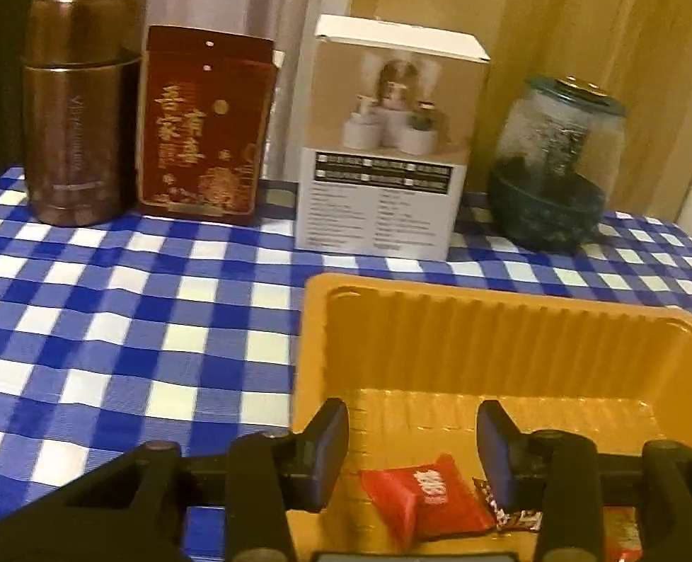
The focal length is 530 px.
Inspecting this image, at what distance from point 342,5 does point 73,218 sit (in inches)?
12.60

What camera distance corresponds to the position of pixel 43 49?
1.118 feet

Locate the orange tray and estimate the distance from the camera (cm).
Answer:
[499,330], 30.9 cm

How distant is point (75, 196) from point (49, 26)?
144mm

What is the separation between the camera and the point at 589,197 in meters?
0.458

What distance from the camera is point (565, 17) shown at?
47.6 cm

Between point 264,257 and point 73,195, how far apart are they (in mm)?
176

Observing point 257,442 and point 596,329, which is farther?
point 596,329

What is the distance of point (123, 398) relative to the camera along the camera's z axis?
28.0 cm

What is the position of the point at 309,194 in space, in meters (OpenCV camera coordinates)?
(-0.030, -0.070, 0.422)

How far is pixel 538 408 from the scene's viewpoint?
0.318m

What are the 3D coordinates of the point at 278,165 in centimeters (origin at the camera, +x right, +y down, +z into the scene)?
(-7.3, -12.0, 54.5)

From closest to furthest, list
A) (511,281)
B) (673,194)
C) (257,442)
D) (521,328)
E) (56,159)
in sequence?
(257,442) → (521,328) → (56,159) → (511,281) → (673,194)

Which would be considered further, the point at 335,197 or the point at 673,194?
the point at 673,194

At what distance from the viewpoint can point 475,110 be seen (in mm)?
381

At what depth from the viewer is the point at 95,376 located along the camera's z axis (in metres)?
0.290

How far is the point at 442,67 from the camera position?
0.361 meters

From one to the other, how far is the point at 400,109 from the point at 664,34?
1.250ft
